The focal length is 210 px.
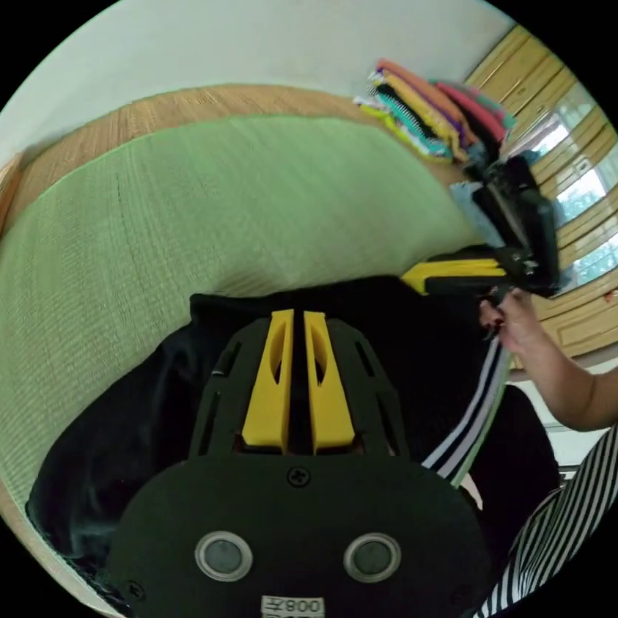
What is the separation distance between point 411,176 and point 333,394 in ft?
1.816

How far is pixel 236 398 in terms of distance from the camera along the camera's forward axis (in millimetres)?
70

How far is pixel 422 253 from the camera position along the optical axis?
0.318m

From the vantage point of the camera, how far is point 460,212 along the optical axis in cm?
46.5

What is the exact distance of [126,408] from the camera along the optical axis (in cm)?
12.0

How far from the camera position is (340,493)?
0.131 feet

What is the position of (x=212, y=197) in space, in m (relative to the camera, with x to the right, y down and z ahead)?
(-0.114, -0.136, 0.212)

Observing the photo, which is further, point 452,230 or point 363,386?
point 452,230

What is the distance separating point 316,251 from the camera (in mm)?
237

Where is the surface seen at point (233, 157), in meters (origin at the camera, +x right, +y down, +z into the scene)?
(-0.107, -0.224, 0.244)

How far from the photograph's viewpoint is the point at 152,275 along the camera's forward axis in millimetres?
164

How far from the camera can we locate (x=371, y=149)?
39.0cm

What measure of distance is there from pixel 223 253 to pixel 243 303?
6.0 cm

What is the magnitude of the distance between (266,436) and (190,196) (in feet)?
0.858

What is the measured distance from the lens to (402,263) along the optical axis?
0.948 feet

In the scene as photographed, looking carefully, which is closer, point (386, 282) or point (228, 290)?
point (228, 290)

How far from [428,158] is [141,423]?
925 millimetres

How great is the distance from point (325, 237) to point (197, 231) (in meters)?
0.150

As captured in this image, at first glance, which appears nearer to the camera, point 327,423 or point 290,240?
point 327,423

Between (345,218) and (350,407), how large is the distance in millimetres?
265

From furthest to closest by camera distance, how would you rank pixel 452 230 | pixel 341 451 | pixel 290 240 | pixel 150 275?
pixel 452 230 > pixel 290 240 > pixel 150 275 > pixel 341 451

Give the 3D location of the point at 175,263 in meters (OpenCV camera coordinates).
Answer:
(-0.131, -0.047, 0.175)

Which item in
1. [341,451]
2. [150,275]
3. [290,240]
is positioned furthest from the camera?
[290,240]
